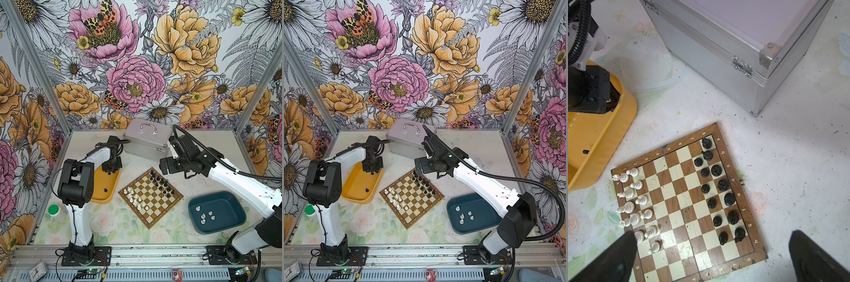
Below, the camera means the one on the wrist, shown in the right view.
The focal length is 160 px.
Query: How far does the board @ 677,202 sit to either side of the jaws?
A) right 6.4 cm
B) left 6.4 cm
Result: B
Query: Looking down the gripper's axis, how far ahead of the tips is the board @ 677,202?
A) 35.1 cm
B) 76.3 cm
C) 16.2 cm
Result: C
